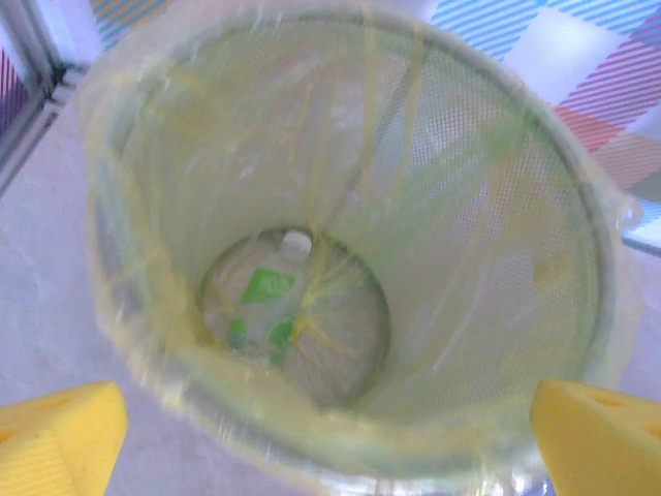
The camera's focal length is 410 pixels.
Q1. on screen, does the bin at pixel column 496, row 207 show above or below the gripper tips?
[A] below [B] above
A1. [B]

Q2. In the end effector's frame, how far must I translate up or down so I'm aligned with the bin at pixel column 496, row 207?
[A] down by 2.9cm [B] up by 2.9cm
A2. [A]

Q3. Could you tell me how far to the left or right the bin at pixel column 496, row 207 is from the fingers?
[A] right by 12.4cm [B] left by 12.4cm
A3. [A]

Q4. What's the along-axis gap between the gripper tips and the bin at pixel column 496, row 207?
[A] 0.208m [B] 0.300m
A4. [A]

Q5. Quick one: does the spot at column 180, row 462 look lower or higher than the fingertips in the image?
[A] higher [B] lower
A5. [B]

